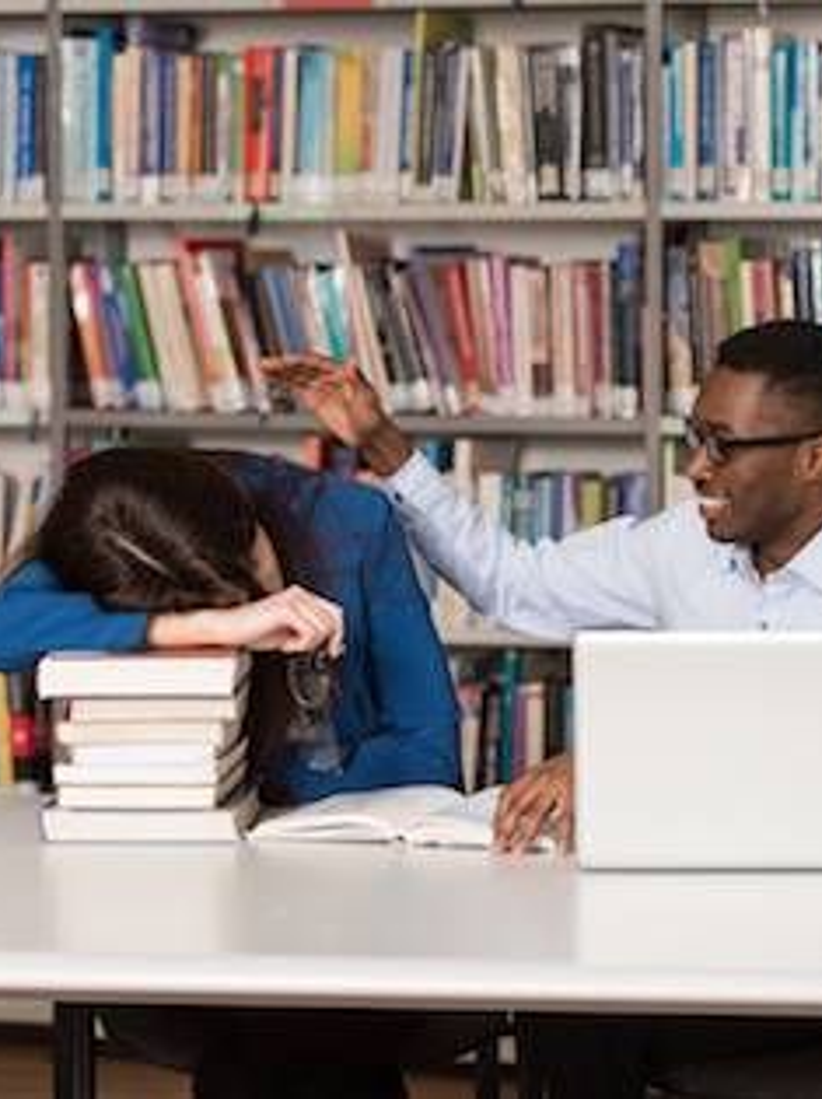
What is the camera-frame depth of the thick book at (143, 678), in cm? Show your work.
Edges: (36, 675), (247, 675)
Actual size parallel to the image plane ≈ 20.7 cm
Apparent size = 247 - 36 = 211 px
Focal length ≈ 4230 px
Distance from the camera = focal length · actual size / apparent size = 4230 · 20.7 / 211 = 415.0 cm
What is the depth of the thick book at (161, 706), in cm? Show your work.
Edges: (53, 711), (246, 703)
Actual size parallel to the image plane ≈ 18.9 cm
Apparent size = √((246 - 53)² + (711 - 703)²) = 193 px
Distance from the camera = focal length · actual size / apparent size = 4230 · 18.9 / 193 = 414.2 cm
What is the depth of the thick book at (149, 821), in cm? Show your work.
Edges: (40, 830), (257, 815)
Actual size parallel to the image plane ≈ 21.5 cm
Apparent size = √((257 - 40)² + (830 - 815)²) = 218 px
Distance from the camera = focal length · actual size / apparent size = 4230 · 21.5 / 218 = 417.2 cm
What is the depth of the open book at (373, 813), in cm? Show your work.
Edges: (253, 827), (494, 832)
Actual size parallel to the image plane ≈ 24.0 cm
Apparent size = √((494 - 253)² + (832 - 827)²) = 241 px
Distance from the camera = focal length · actual size / apparent size = 4230 · 24.0 / 241 = 421.2 cm
